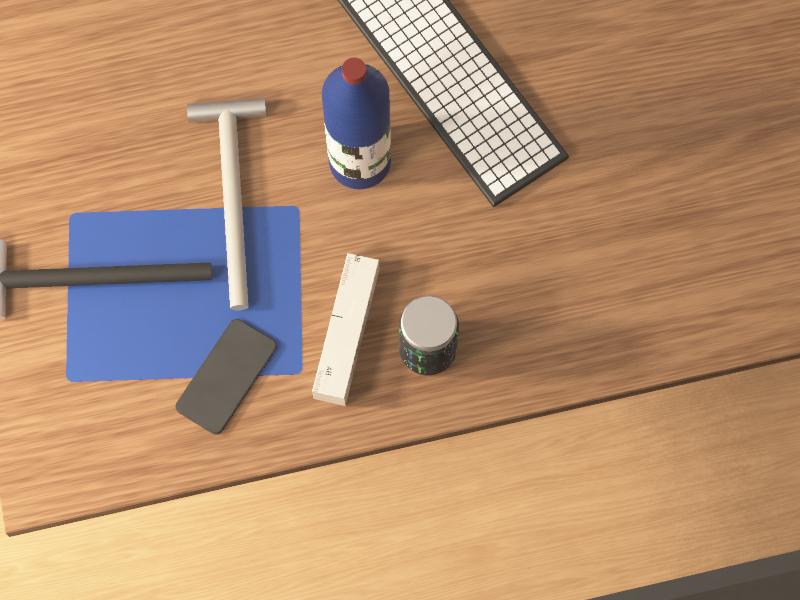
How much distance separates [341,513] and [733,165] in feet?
3.636

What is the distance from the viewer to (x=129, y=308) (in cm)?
259.4

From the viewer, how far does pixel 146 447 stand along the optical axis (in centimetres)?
253.6

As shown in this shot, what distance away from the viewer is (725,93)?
268.8cm

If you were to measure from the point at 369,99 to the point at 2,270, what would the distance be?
0.581m

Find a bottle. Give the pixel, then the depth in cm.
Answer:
[357, 124], 242.3 cm

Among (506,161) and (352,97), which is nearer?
(352,97)

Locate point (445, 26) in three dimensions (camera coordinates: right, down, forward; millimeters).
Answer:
(65, -392, 2702)

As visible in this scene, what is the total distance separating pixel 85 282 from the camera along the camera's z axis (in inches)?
101.78

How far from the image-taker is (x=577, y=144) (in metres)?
2.665

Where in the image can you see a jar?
[428, 335]

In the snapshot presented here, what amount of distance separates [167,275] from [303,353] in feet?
0.707

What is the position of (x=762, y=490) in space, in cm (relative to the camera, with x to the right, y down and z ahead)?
(65.7, 34.5, 341.6)

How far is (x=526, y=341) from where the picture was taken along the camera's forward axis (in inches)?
101.51

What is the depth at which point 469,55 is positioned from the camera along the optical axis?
2.691 meters

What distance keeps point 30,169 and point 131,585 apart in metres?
0.996

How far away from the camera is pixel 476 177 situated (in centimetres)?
263.6

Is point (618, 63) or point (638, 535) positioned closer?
point (618, 63)

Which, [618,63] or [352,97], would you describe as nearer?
[352,97]
